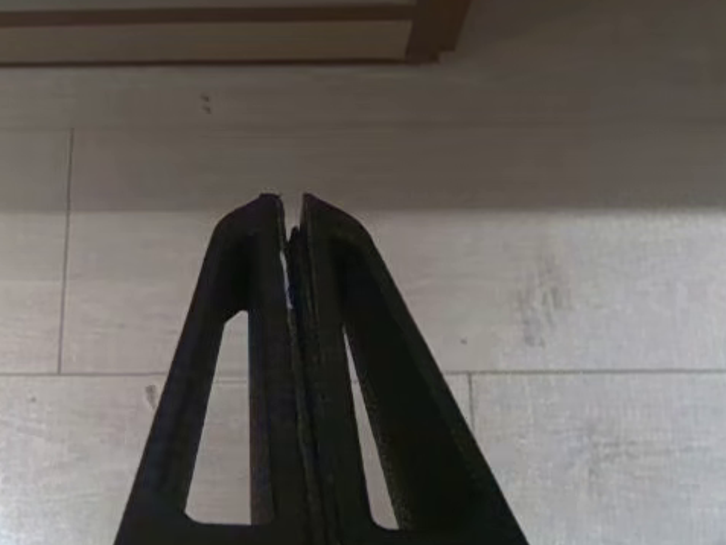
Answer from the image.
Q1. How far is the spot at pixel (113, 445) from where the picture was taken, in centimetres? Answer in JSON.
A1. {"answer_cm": 66.3}

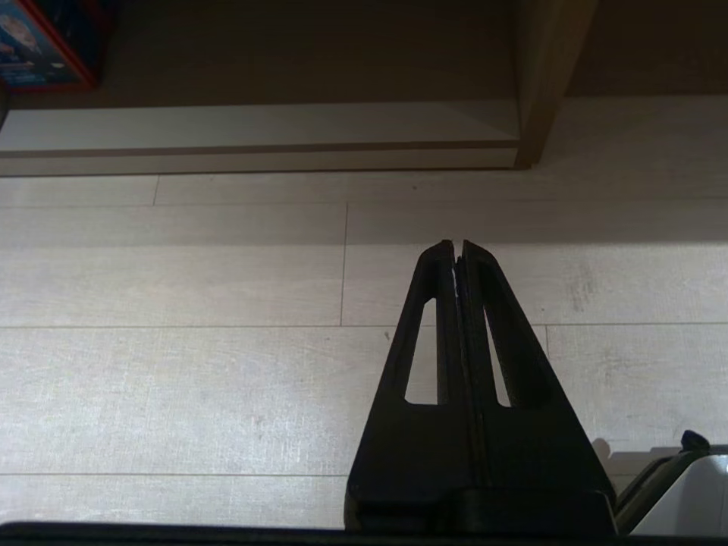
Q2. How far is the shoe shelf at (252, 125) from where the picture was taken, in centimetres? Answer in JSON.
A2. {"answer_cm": 74.7}

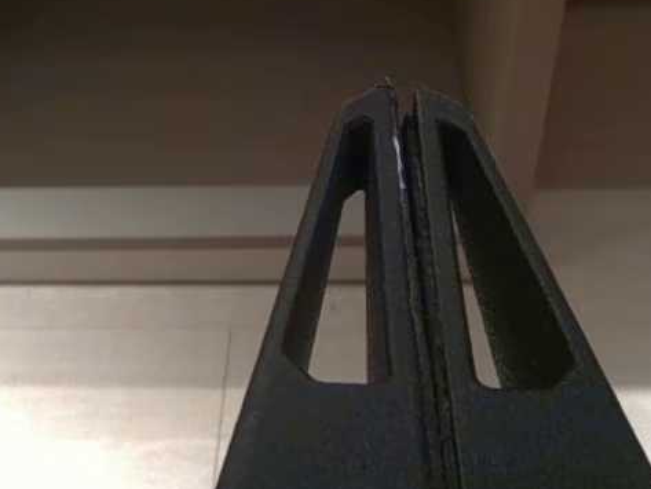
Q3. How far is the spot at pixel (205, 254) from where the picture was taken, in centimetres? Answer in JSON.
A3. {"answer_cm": 92.6}

